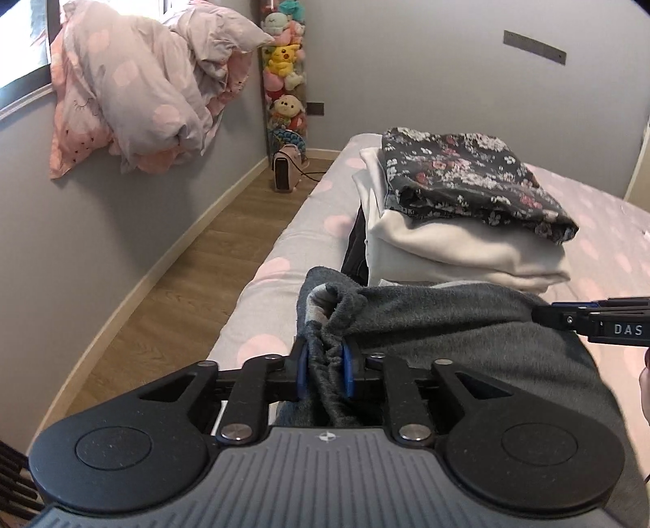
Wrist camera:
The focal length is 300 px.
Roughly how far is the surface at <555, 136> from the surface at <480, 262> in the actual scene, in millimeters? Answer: 1800 mm.
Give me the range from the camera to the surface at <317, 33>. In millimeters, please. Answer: 1394 mm.
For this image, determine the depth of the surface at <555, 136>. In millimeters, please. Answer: 1326 mm.
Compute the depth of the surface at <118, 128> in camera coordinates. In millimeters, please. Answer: 584 mm.
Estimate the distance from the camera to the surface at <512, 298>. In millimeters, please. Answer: 146 mm.
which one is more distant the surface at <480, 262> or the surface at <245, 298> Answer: The surface at <245, 298>.
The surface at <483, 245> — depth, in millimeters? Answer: 313 mm.
